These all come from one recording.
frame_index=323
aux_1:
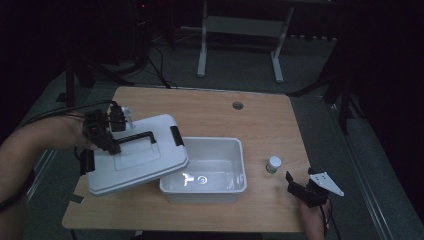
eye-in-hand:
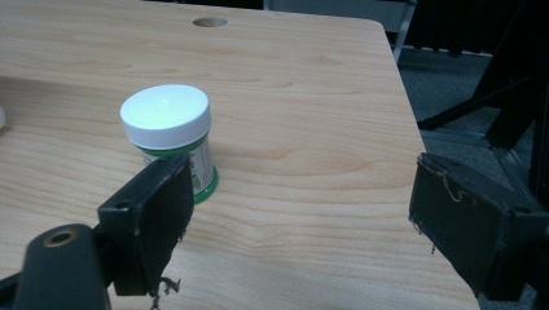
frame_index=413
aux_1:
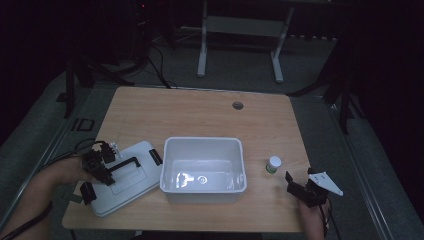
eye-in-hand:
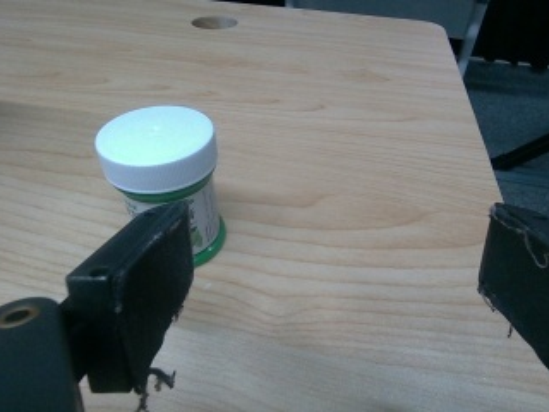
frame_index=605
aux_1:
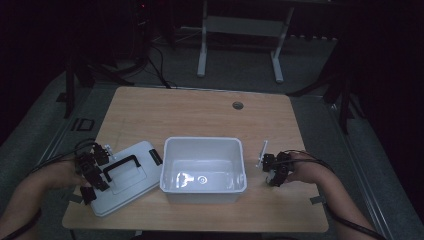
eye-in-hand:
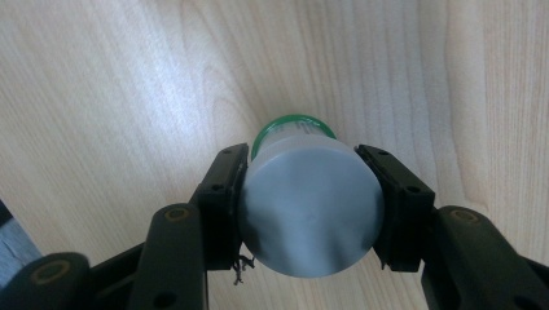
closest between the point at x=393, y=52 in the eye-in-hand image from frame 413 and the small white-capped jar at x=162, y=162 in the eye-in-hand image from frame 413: the small white-capped jar at x=162, y=162 in the eye-in-hand image from frame 413
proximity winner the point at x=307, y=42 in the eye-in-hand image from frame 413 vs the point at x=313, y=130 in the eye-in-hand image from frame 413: the point at x=313, y=130 in the eye-in-hand image from frame 413
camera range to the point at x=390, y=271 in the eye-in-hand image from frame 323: 13.2 centimetres
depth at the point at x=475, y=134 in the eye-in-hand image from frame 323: 121.7 centimetres
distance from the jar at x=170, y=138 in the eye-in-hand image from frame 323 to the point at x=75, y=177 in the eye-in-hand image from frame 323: 9.0 centimetres
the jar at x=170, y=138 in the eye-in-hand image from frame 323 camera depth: 12.4 centimetres
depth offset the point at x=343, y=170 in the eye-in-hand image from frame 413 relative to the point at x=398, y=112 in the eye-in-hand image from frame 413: -5.3 centimetres
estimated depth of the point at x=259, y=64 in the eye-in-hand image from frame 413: 32.5 centimetres
